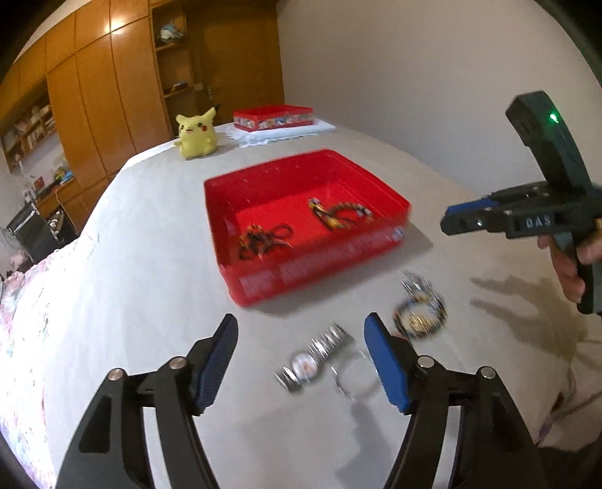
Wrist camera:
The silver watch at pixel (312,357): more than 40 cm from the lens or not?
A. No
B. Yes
A.
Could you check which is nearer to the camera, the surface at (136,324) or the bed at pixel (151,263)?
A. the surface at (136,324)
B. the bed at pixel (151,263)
A.
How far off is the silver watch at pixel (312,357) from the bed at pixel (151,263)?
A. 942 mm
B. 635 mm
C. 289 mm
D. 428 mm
C.
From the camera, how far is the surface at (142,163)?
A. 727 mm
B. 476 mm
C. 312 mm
A.
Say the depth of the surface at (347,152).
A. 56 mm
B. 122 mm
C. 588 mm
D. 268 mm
C.
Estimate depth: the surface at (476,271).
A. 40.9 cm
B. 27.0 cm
B.
